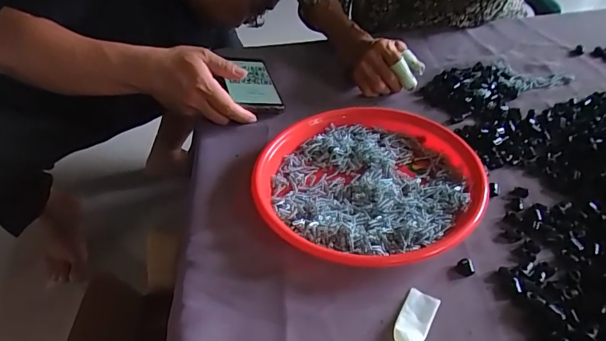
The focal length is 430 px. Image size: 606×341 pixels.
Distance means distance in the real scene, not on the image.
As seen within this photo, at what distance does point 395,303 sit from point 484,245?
108mm

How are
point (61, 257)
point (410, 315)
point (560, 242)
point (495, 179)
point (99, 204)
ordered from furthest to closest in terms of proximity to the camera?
point (99, 204) → point (61, 257) → point (495, 179) → point (560, 242) → point (410, 315)

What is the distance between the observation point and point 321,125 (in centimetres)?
53.9

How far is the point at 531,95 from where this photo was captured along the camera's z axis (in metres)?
0.579

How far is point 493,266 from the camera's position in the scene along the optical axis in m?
0.390

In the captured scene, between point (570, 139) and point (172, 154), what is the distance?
99.5 centimetres

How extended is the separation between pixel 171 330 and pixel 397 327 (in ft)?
0.615

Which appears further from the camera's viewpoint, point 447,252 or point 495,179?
point 495,179

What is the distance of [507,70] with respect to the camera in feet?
2.033

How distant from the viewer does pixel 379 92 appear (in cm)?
59.2

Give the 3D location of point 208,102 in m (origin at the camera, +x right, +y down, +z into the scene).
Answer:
(-0.121, -0.087, 0.554)

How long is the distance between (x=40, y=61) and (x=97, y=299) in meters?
0.388

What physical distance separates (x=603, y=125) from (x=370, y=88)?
277mm

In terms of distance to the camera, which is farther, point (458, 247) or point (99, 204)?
point (99, 204)

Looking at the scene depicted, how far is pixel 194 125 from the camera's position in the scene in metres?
1.140

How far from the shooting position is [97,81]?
0.573 m

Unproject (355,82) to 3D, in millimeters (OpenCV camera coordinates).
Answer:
(75, -125, 614)

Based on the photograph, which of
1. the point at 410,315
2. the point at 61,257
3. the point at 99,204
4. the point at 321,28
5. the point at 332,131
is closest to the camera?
the point at 410,315

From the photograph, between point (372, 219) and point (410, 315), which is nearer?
point (410, 315)

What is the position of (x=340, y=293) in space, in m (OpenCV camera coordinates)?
(0.033, 0.108, 0.379)

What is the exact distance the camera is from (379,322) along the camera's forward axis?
36.0cm

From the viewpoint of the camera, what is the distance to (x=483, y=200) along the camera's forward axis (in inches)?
16.35

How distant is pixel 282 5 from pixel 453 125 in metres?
0.451
